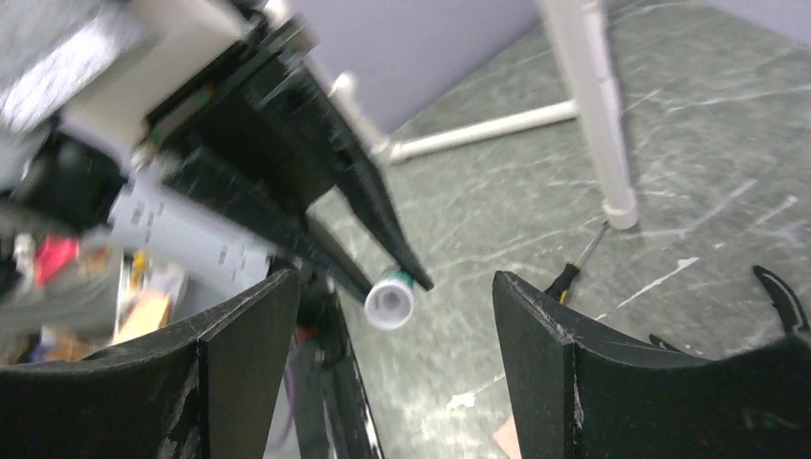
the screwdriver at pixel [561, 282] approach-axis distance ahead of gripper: 18.6 centimetres.
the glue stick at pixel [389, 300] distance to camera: 16.6 centimetres.
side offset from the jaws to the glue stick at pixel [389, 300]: Left: 0.4 centimetres.
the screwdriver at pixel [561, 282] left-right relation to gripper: Right.
